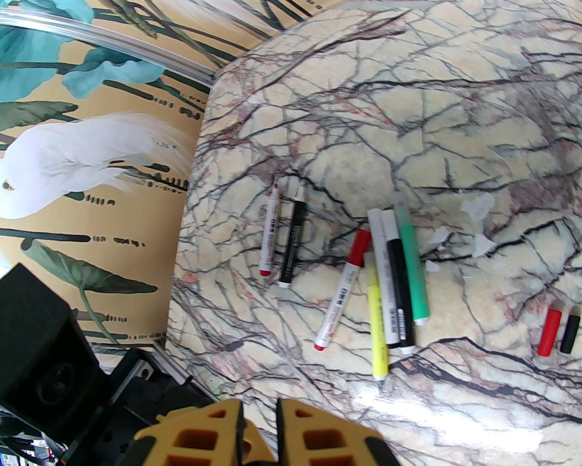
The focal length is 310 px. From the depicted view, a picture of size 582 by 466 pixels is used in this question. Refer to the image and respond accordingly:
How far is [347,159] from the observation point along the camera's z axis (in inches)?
14.00

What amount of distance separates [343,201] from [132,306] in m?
0.567

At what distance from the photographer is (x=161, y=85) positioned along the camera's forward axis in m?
0.693

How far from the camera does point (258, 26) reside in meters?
0.536

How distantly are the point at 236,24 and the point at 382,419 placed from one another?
0.729m

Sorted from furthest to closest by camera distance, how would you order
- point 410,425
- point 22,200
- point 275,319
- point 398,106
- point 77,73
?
point 77,73 > point 22,200 > point 275,319 > point 398,106 > point 410,425

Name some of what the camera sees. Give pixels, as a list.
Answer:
- black cap (569, 336)
- red cap (549, 332)

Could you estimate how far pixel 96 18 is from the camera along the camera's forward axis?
49.0cm

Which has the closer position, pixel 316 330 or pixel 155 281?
pixel 316 330

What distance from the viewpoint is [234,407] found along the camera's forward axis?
0.254 feet

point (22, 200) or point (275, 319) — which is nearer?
point (275, 319)

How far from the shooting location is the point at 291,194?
42.1 centimetres

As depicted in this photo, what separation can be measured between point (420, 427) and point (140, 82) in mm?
857

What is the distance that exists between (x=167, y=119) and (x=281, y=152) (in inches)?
16.26

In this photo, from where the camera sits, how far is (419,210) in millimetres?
275

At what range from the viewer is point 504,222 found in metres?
0.203

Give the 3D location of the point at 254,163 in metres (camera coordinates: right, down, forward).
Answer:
(-0.013, -0.120, 0.500)

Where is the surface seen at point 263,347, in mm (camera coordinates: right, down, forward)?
(1, 157, 413)
